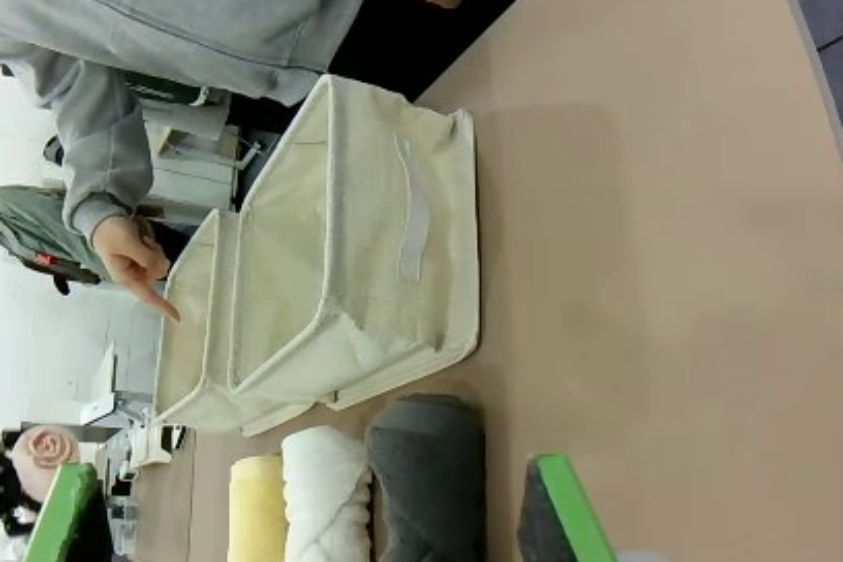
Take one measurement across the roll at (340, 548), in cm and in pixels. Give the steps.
Real span ≈ 7.5 cm
Edge pixels: (286, 547), (371, 549)
Apparent span = √((371 - 286)² + (549 - 547)²) = 85 px
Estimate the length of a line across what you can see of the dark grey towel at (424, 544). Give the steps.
Real span ≈ 6.8 cm
Edge pixels: (386, 545), (483, 544)
Apparent span = √((483 - 386)² + (545 - 544)²) = 97 px
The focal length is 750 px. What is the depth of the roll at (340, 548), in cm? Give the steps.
Depth = focal length · real span / apparent span = 750 · 7.5 / 85 = 66.2 cm
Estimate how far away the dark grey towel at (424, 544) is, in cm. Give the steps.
Depth = focal length · real span / apparent span = 750 · 6.8 / 97 = 52.6 cm
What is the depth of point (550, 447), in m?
0.466
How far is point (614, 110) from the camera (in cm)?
46.1
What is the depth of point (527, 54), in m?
0.567
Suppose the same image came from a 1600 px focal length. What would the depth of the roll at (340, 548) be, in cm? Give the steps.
Depth = focal length · real span / apparent span = 1600 · 7.5 / 85 = 141.2 cm
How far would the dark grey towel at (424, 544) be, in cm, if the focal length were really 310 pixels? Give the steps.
Depth = focal length · real span / apparent span = 310 · 6.8 / 97 = 21.7 cm
